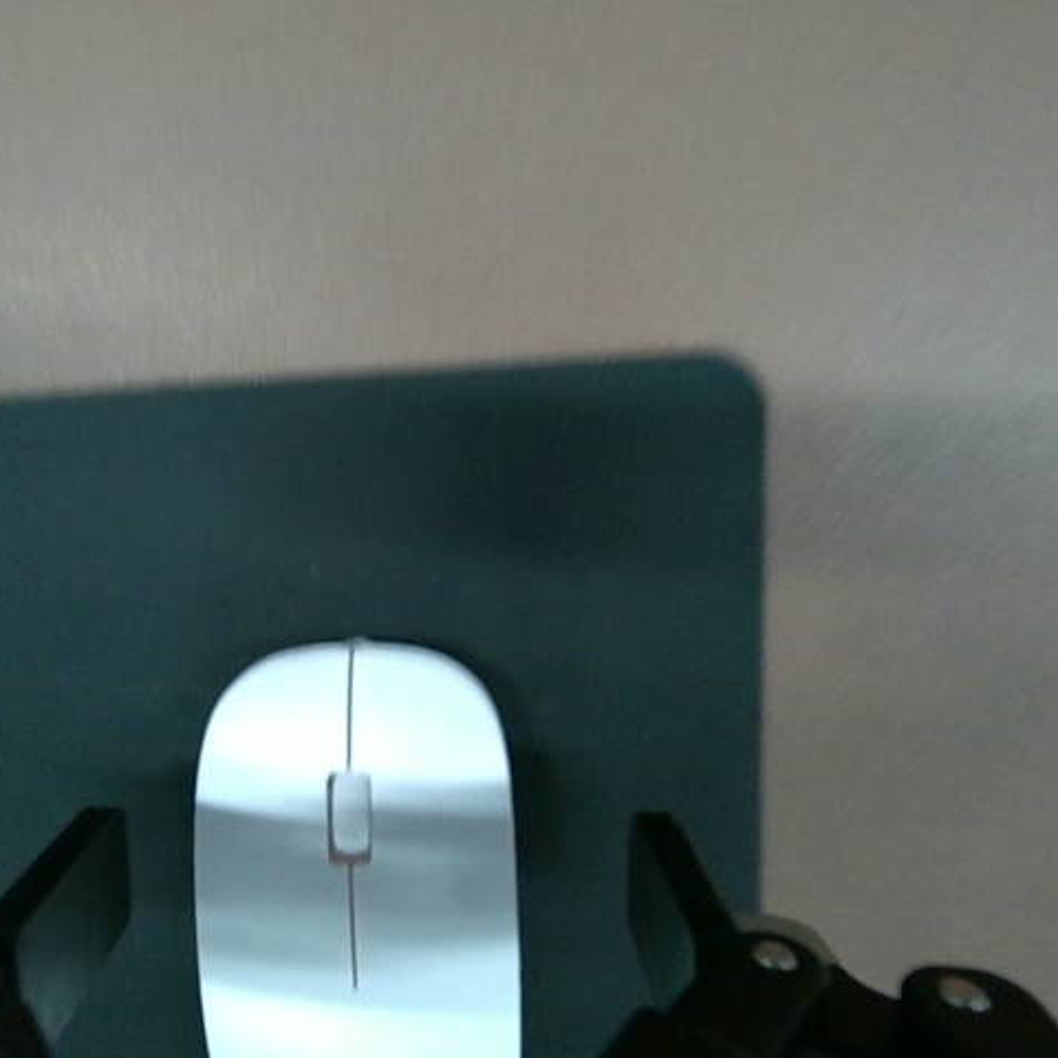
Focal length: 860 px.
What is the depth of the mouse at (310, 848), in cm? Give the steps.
Actual span ~ 5.6 cm
Endpoints: (195, 848), (514, 848)
Span in the image = 514 - 195 = 319 px
Distance = focal length * actual span / span in the image = 860 * 5.6 / 319 = 15.1 cm
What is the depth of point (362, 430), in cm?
15.5
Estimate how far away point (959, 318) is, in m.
0.150
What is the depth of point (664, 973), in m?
0.128
